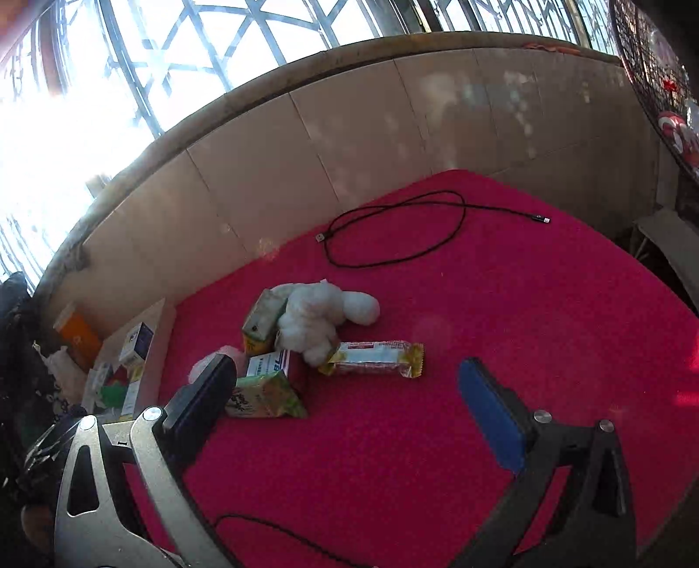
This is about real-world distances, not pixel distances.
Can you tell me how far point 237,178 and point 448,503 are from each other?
504 millimetres

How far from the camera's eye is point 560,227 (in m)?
0.245

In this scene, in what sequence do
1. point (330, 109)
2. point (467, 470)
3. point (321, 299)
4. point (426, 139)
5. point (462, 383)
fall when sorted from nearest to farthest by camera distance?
1. point (462, 383)
2. point (467, 470)
3. point (321, 299)
4. point (330, 109)
5. point (426, 139)

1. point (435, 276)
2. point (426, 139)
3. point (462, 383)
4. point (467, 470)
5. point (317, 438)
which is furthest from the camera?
point (426, 139)

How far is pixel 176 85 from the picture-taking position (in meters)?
0.429

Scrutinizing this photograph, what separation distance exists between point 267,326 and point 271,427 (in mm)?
96

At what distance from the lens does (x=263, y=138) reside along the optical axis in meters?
0.388

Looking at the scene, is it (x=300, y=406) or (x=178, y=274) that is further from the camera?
(x=178, y=274)

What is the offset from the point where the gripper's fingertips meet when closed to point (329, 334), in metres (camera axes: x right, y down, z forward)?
(-0.017, 0.009, 0.121)

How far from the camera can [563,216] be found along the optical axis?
0.254m

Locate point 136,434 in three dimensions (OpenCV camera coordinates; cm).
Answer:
(-6.1, 4.3, 5.2)

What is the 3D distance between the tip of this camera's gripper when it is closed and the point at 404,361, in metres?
0.085

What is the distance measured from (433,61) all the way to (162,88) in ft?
2.040

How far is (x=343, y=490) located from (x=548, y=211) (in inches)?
15.05

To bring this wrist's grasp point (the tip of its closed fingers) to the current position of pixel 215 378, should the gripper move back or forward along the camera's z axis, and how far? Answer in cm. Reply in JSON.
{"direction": "back", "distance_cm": 4.2}

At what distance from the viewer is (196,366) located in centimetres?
26.2

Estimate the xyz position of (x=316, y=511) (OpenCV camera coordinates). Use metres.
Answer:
(-0.022, 0.167, 0.147)

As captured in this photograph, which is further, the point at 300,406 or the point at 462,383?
the point at 300,406

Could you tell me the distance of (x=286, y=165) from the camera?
0.423 metres

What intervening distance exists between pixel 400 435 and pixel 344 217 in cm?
38.2

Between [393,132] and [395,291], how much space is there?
0.318 meters

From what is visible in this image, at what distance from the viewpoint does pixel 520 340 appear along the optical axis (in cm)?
18.5

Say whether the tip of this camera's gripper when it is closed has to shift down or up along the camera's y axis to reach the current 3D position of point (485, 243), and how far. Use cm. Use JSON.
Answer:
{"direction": "up", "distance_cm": 8.6}

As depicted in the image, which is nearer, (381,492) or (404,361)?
(381,492)

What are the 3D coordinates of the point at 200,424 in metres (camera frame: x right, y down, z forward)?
(-0.048, 0.046, 0.071)

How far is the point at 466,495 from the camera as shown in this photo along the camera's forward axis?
0.396ft

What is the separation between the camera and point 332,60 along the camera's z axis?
0.364 metres
